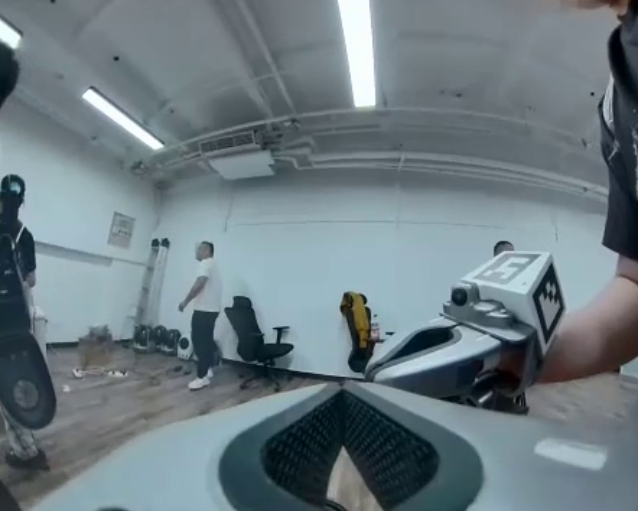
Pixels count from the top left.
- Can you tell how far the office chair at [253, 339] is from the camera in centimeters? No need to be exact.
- 245 centimeters
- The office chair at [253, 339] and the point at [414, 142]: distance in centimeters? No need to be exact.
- 345 centimeters
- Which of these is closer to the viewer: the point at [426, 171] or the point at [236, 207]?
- the point at [426, 171]
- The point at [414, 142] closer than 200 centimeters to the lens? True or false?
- false
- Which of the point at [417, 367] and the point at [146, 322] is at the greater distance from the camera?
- the point at [146, 322]
